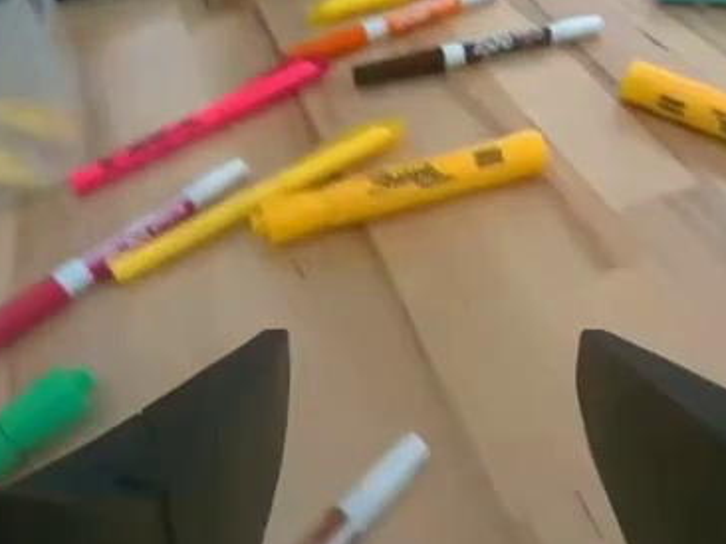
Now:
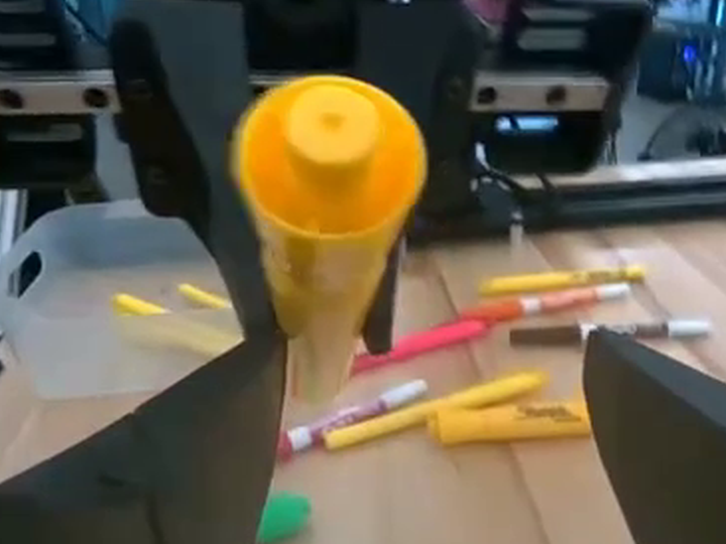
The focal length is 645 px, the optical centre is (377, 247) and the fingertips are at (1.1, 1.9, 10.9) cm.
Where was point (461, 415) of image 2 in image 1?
[294, 203]
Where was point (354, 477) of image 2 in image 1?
[156, 314]
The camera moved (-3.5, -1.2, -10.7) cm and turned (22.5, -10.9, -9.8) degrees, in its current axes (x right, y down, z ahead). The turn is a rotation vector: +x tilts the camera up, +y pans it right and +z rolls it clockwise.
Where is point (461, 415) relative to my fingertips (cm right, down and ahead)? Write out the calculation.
In image 1: (294, 203)
Lens distortion: small
Without the rotation = (294, 203) rotated by (-22.5, 10.9, 9.8) degrees = (404, 459)
Parallax in x = 404 - 461 = -57 px
Pixels from centre = 404 - 377 = 27 px
Depth = (focal length * move right - pixels from centre * move ahead) / parallax = (645 * (-3.5) - 27 * (-10.7)) / (-57) = (-2257.5 - (-288.9)) / (-57) = -1968.6 / (-57) = 34.5 cm
Right of the camera = (x - centre x) * depth / focal length = (461 - 377) * 34.5 / 645 = 4.5 cm
Down from the camera = (y - centre y) * depth / focal length = (415 - 247) * 34.5 / 645 = 9.0 cm
From the fingertips = (right, down, depth) - fingertips = (4.5, 9.0, 34.5) - (1.1, 1.9, 10.9) = (3.4, 7.1, 23.6) cm
Between the fingers? no
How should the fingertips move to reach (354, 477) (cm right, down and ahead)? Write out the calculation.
In image 1: (156, 314)
Lens distortion: small
Without the rotation = (156, 314) rotated by (-22.5, 10.9, 9.8) degrees = (239, 551)
Parallax in x = 239 - 354 = -115 px
Pixels from centre = 239 - 377 = -138 px
Depth = (focal length * move right - pixels from centre * move ahead) / parallax = (645 * (-3.5) - (-138) * (-10.7)) / (-115) = (-2257.5 - 1476.6) / (-115) = -3734.1 / (-115) = 32.5 cm
Right of the camera = (x - centre x) * depth / focal length = (354 - 377) * 32.5 / 645 = -1.2 cm
Down from the camera = (y - centre y) * depth / focal length = (477 - 247) * 32.5 / 645 = 11.6 cm
From the fingertips = (right, down, depth) - fingertips = (-1.2, 11.6, 32.5) - (1.1, 1.9, 10.9) = (-2.3, 9.7, 21.6) cm
Between the fingers? no
